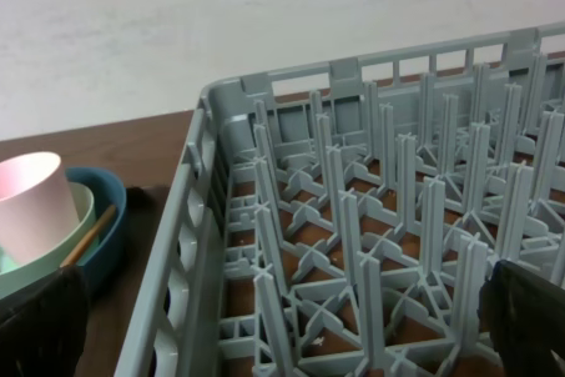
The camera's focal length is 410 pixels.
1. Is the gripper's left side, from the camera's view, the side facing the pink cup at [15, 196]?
Yes.
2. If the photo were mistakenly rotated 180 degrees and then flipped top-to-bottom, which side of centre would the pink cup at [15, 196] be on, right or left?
Right.
